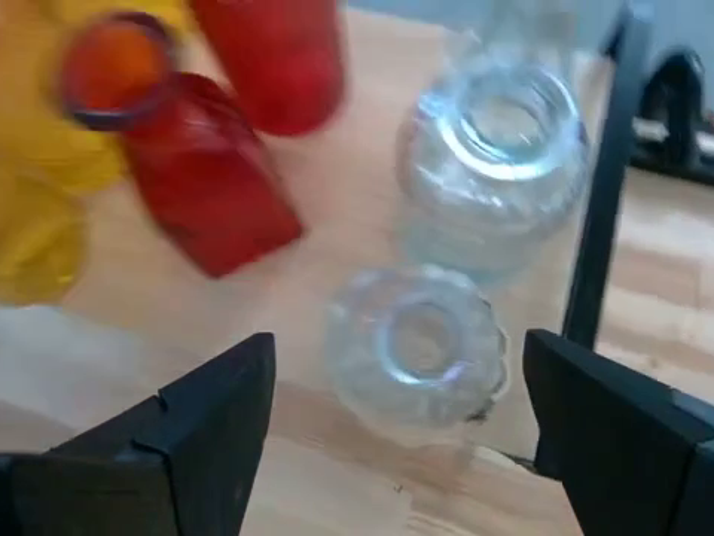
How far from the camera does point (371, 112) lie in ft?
0.787

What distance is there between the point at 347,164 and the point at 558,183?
0.389 feet

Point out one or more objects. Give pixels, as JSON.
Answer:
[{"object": "ribbed clear vase", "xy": [415, 350]}]

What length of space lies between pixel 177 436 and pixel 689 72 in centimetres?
41.2

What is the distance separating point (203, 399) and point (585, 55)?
0.219m

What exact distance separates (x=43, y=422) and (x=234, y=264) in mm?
260

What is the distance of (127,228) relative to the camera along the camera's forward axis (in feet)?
0.770

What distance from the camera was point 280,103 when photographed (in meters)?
0.214

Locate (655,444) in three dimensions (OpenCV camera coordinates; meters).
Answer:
(0.041, 0.024, 0.066)

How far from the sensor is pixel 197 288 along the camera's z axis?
0.225m

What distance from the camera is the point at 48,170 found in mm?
214

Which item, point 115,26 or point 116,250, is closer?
point 115,26

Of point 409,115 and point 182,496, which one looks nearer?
point 182,496

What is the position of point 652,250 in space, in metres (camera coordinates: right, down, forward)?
(0.222, -0.013, 0.360)

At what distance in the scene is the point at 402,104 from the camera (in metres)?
0.240

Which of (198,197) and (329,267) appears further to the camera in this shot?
(329,267)

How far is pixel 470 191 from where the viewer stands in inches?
5.53

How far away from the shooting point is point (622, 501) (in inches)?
2.91
